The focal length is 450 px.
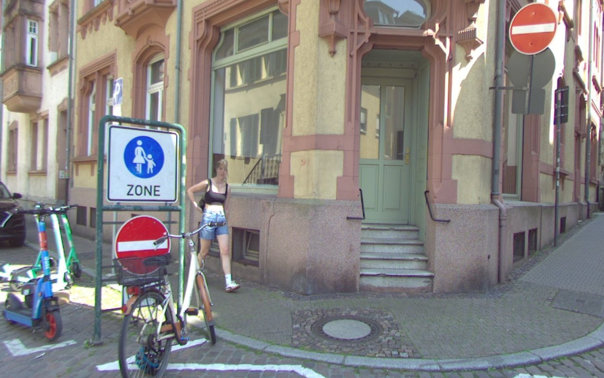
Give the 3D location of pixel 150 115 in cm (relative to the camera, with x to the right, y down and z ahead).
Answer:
(-340, -159, 1013)

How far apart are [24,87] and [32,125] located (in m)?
2.09

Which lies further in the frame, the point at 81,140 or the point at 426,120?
the point at 81,140

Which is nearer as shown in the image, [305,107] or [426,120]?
[305,107]

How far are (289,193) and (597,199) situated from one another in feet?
54.8

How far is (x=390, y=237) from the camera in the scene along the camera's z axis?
6.49 m

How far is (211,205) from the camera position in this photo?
6329 mm

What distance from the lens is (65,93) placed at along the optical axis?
539 inches

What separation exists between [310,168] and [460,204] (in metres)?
1.98

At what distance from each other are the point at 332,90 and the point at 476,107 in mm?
1917

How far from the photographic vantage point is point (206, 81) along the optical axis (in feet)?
26.9

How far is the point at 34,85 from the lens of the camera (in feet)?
51.2

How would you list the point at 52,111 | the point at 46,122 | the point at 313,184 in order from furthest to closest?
1. the point at 46,122
2. the point at 52,111
3. the point at 313,184

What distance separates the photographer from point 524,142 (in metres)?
9.23

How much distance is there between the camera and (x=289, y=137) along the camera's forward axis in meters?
6.26

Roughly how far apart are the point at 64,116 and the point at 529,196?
1332 centimetres

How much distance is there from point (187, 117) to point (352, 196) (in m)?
3.93

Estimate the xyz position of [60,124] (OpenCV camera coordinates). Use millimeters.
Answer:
(-7579, -1956, 14142)

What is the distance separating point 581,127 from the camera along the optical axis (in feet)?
44.7

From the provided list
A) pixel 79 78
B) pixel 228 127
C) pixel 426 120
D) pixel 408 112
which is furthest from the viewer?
pixel 79 78

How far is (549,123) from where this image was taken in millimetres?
9681

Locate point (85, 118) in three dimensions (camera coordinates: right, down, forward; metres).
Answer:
(-6.15, -1.92, 12.80)

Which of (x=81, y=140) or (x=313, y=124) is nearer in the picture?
(x=313, y=124)
